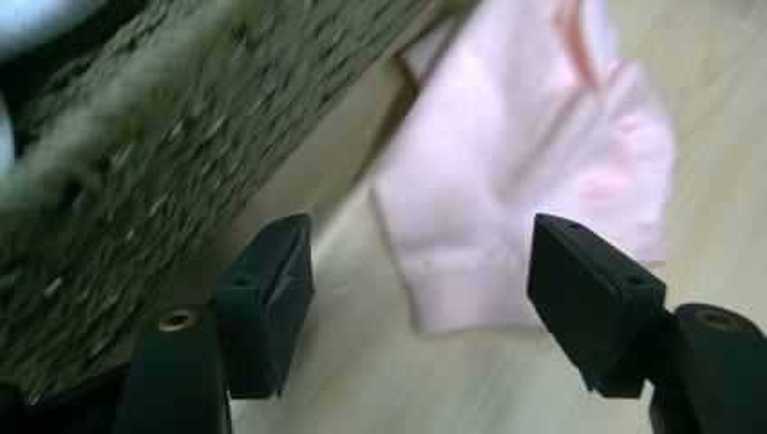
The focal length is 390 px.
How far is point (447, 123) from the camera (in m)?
0.155
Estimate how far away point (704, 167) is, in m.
0.175
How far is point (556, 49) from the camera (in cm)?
17.6
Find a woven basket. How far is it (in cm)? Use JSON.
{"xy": [163, 113], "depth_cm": 6.8}
